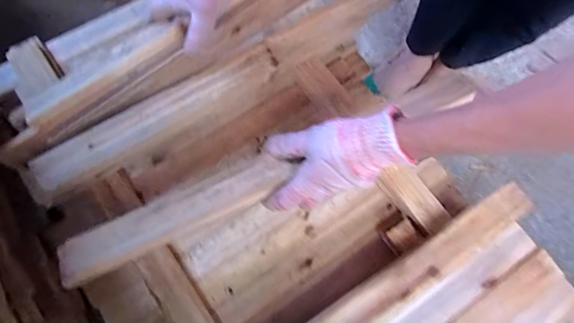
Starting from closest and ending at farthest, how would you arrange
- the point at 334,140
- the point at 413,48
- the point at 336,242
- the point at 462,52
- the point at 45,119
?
the point at 334,140 < the point at 45,119 < the point at 336,242 < the point at 462,52 < the point at 413,48

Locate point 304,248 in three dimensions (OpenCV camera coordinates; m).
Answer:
(0.024, 0.121, 0.495)

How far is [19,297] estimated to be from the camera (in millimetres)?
368

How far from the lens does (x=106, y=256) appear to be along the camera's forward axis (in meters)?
0.35

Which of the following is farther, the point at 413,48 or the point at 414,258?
the point at 413,48

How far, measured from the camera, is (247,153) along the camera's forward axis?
527 mm

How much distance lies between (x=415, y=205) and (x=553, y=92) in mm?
262

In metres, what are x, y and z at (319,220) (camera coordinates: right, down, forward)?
(0.046, 0.084, 0.506)

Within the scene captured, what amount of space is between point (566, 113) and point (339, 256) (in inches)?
12.58

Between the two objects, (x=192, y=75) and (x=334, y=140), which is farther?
(x=192, y=75)

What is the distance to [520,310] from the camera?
1.413ft

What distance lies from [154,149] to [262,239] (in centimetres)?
19.7

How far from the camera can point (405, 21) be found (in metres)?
0.84

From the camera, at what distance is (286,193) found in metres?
0.38

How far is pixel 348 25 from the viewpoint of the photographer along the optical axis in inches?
20.60

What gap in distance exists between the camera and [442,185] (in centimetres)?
52.8

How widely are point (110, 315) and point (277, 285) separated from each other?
220mm

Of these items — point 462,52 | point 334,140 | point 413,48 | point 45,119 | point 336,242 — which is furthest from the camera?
point 413,48

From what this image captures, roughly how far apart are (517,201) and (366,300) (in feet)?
0.78

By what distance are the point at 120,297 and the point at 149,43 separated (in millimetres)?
329

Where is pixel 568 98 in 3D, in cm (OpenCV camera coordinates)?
(19.7, -4.4, 25.0)

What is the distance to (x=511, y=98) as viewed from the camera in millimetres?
281
